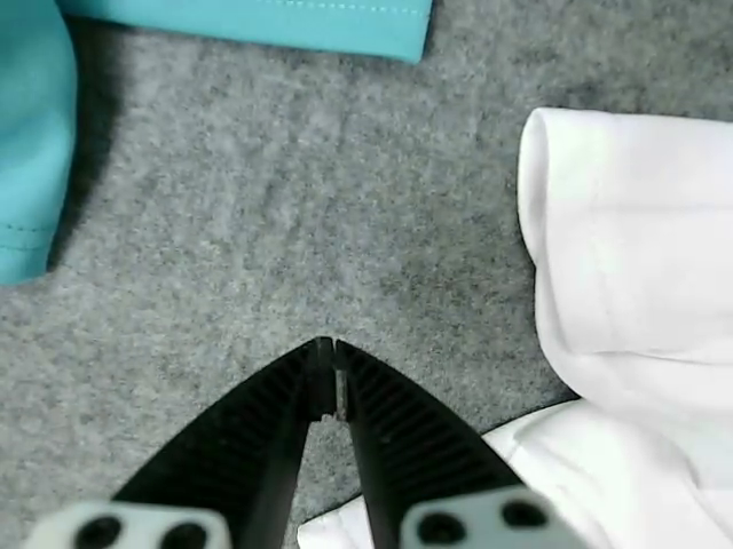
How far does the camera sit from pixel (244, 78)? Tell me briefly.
From where the picture was taken, pixel (244, 78) is about 5.6 in away.
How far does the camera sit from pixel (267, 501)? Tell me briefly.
From where the picture was taken, pixel (267, 501) is about 3.3 in away.
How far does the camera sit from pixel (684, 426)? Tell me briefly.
From where the picture was taken, pixel (684, 426) is about 6.6 in away.
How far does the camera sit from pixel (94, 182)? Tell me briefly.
From where the picture was taken, pixel (94, 182) is about 6.0 in away.
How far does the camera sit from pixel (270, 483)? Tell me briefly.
From where the picture was taken, pixel (270, 483) is about 3.4 in away.
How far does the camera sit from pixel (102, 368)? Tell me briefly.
From where the picture was taken, pixel (102, 368) is about 6.7 in away.
